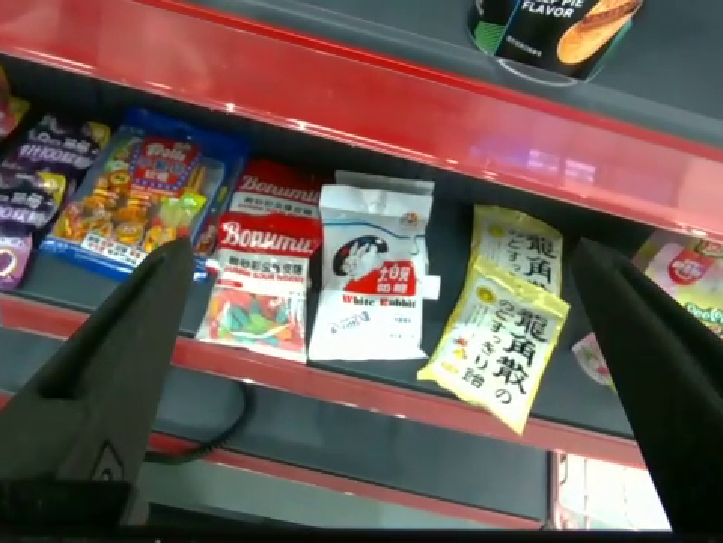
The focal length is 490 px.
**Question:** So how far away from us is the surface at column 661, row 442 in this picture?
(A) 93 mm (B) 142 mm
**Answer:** A

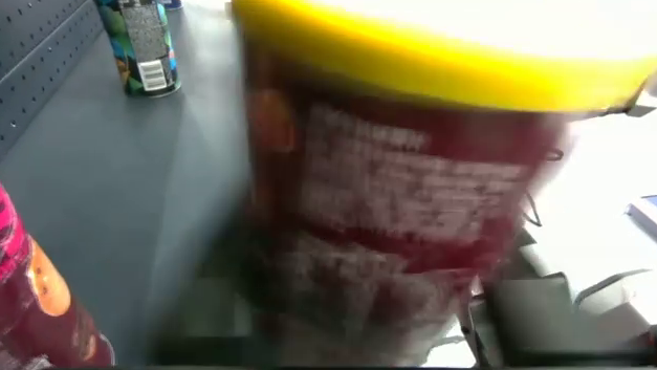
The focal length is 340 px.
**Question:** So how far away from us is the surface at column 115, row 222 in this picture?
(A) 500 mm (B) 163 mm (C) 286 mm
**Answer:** C

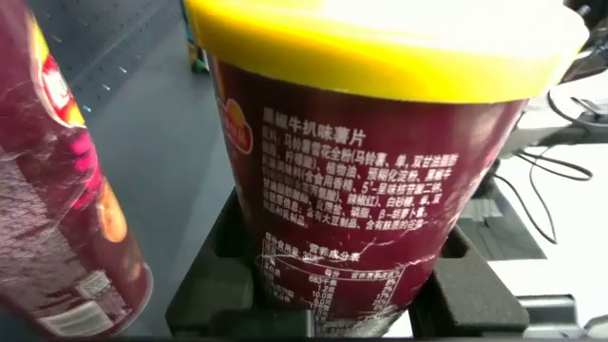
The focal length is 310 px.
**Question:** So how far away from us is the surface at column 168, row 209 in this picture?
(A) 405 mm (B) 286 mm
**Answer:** B

